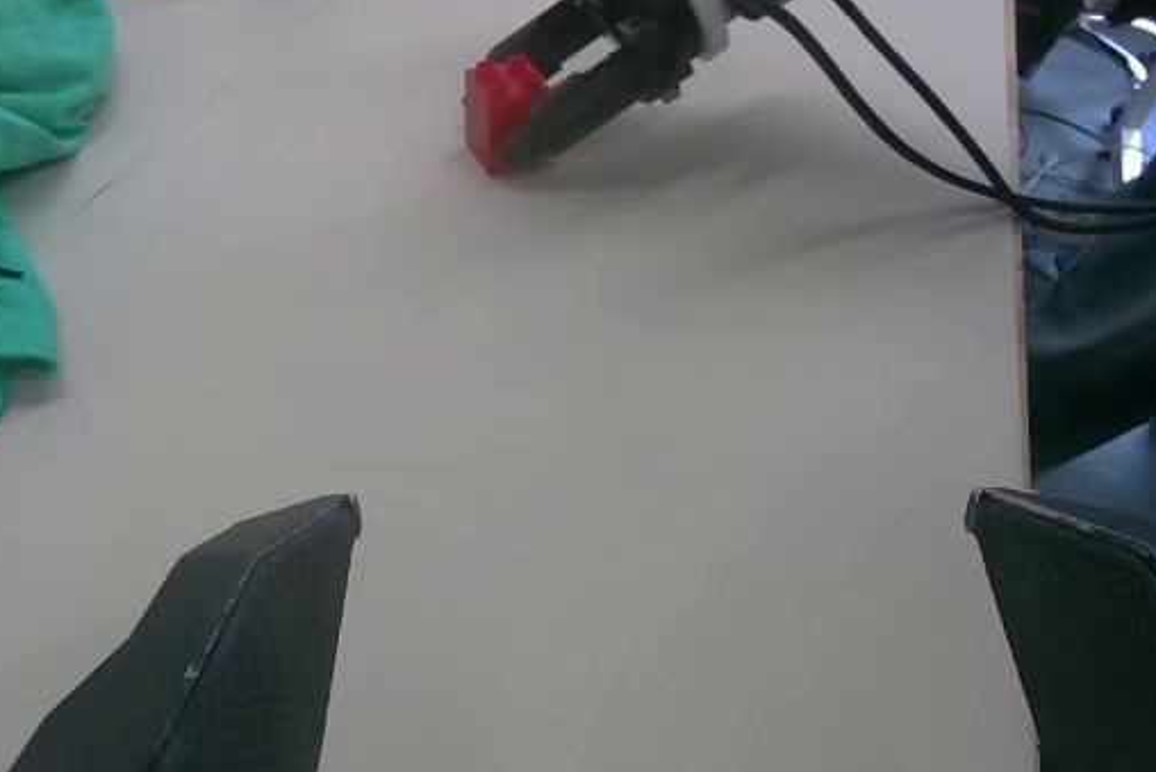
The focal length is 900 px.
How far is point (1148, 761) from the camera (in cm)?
7.1
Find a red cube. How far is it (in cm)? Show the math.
Location: (504, 108)
Edge pixels: (471, 151), (520, 56)
Size in the image = √((520 − 471)² + (151 − 56)²) = 107 px
Real size ≈ 4.7 cm
Depth = focal length × real size / size in the image = 900 × 4.7 / 107 = 39.5 cm
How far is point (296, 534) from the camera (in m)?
0.08
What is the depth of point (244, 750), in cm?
6.9
